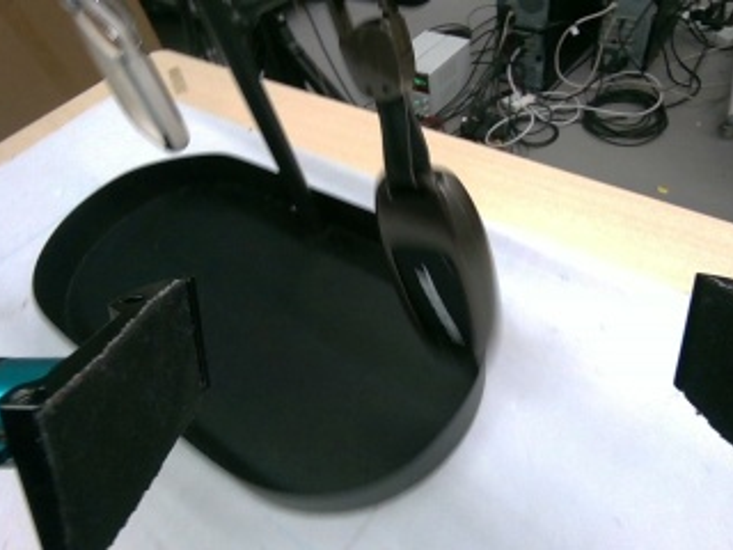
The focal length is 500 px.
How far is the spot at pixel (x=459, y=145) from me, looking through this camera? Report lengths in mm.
roughly 382mm
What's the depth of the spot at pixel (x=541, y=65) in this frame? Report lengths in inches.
roughly 54.5in
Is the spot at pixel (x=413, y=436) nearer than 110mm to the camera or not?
no
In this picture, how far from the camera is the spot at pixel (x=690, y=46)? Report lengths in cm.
roughly 144.5cm
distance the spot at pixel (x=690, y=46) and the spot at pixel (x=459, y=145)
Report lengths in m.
roughly 1.513m
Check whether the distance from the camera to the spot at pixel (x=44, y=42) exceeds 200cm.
no
